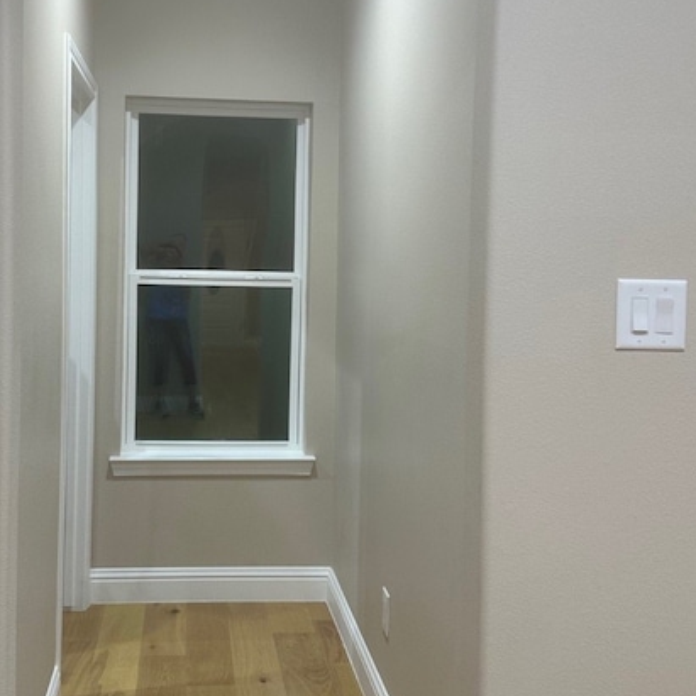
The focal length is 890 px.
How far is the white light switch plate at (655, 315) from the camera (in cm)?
154.7
